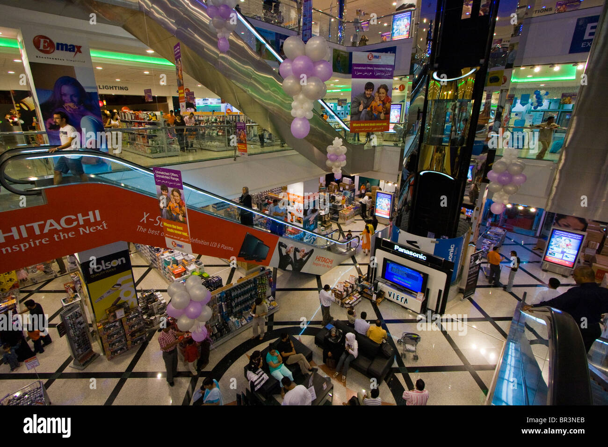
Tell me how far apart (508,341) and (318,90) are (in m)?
5.35

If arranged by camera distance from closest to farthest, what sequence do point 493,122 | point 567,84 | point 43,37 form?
point 43,37
point 493,122
point 567,84

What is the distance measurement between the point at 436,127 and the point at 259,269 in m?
6.40

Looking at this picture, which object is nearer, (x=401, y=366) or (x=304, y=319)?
(x=401, y=366)

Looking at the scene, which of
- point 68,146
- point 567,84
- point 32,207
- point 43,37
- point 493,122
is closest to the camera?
point 32,207

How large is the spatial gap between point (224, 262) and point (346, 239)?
5.07 m

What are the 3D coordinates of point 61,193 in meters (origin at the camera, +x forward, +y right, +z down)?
(4.47, -3.84, -0.47)

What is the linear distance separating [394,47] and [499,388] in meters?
13.6

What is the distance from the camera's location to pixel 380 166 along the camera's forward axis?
13055 millimetres

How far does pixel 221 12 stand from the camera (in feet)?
19.2

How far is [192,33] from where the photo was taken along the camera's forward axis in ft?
22.2

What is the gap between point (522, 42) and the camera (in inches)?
356

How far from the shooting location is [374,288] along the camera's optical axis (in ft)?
29.2

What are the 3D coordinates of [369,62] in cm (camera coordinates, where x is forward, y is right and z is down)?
(779, 179, -443)

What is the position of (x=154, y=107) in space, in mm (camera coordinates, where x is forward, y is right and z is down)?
(21375, -11310, -8769)

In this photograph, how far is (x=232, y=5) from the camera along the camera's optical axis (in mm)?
5996

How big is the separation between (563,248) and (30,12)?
16.4 meters

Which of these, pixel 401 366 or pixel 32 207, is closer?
pixel 32 207

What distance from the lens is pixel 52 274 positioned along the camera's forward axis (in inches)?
387

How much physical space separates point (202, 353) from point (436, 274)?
6.24 meters

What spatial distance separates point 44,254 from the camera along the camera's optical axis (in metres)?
4.49

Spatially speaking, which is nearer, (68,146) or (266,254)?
(68,146)

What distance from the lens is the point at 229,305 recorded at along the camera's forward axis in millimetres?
7402
